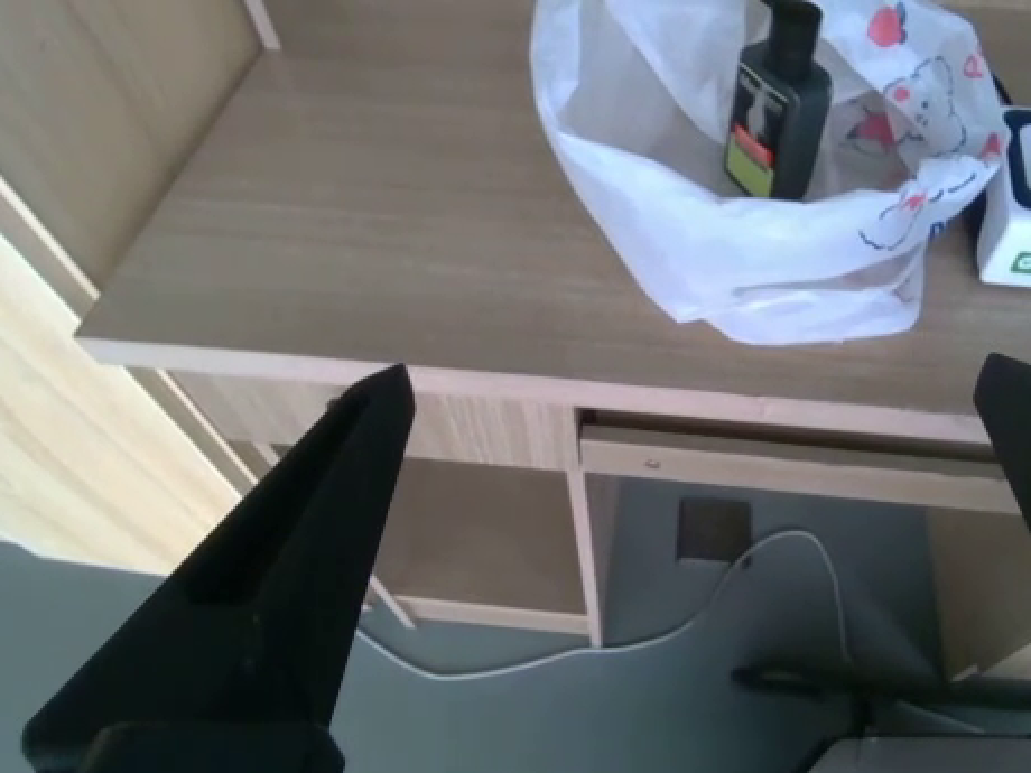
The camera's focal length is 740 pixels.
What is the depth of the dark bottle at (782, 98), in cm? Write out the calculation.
Physical span ≈ 6.0 cm
Edges: (737, 91), (827, 106)
Span in the image = sqrt((827 - 737)^2 + (106 - 91)^2) = 91 px
Depth = focal length * physical span / span in the image = 740 * 6.0 / 91 = 48.8 cm
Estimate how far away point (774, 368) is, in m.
0.446
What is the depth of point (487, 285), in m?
0.480
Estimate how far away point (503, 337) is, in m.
0.457
